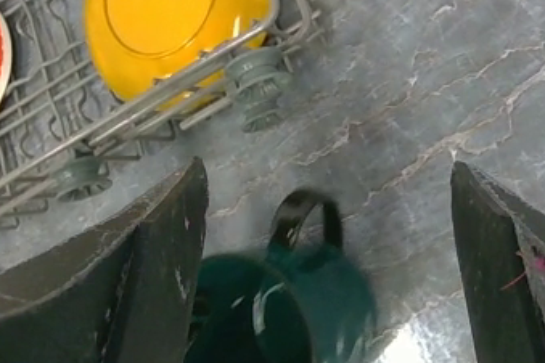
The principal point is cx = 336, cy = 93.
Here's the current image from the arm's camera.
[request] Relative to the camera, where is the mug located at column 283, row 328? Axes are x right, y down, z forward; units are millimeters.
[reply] (-29, 129, 344)
